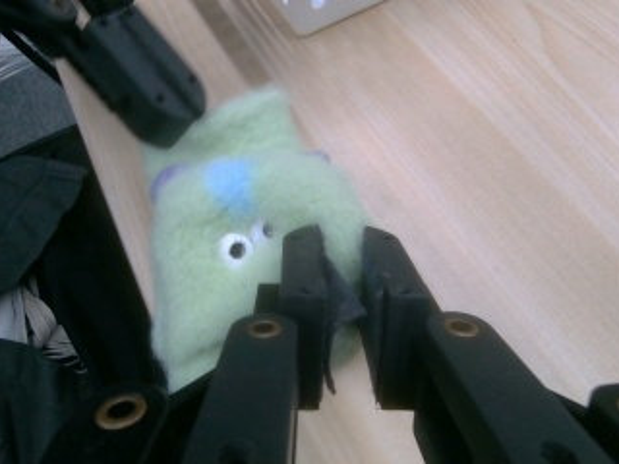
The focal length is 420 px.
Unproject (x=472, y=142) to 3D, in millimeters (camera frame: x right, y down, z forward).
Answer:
(81, -45, 211)

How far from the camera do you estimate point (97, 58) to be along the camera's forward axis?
5.16 inches

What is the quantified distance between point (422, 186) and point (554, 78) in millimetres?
96

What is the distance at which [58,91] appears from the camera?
110.7cm

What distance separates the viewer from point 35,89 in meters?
1.120

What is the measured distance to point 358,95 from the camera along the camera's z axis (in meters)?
0.229

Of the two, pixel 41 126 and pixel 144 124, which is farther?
pixel 41 126

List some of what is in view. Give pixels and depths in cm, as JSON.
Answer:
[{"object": "green cloth", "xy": [219, 240], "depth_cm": 10.1}, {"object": "worktop", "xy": [515, 145], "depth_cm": 20.8}]

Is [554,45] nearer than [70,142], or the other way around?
[554,45]

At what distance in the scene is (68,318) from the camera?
11.12 inches

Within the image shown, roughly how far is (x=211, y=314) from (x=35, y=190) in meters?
0.293

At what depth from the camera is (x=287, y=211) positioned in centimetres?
10.3

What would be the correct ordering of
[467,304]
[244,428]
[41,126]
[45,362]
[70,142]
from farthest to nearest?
[41,126] → [70,142] → [45,362] → [467,304] → [244,428]

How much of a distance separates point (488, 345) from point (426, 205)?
5.54 inches

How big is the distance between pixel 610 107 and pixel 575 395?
0.142m

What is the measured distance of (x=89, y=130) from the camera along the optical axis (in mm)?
237

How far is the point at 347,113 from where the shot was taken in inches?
8.86

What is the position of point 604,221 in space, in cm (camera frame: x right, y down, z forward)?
(13.1, -0.5, 18.9)
